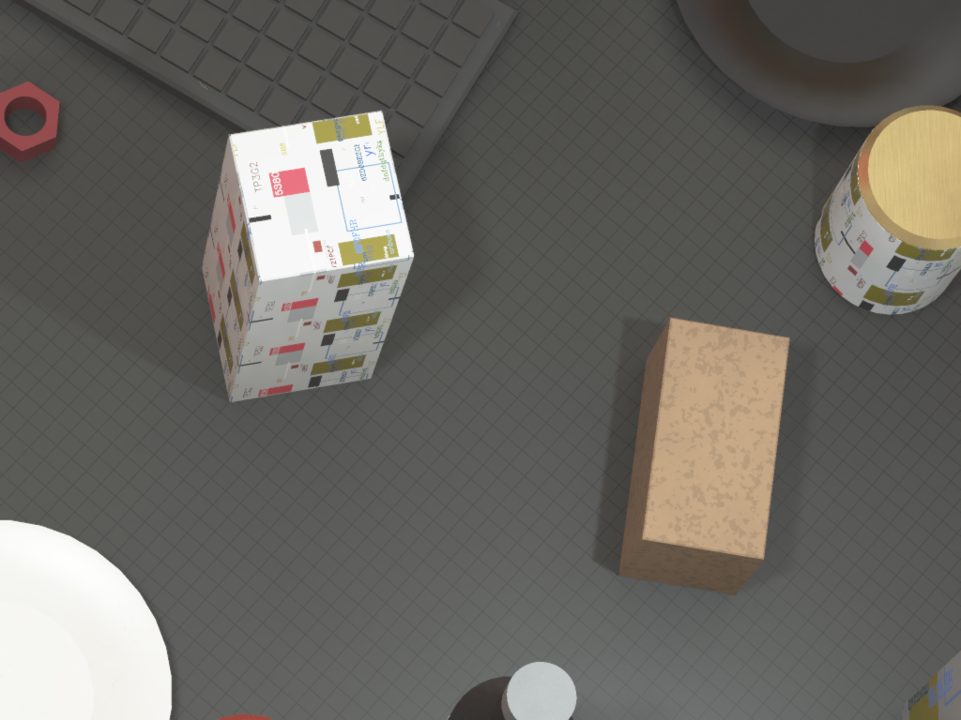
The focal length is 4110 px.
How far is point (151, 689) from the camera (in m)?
1.95
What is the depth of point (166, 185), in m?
2.04
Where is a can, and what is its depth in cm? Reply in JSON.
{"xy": [896, 215], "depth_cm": 196.8}
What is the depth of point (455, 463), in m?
2.02
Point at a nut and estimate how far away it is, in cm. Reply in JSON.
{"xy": [38, 104], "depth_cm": 203.3}
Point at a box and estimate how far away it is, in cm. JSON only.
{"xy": [705, 457], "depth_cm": 196.1}
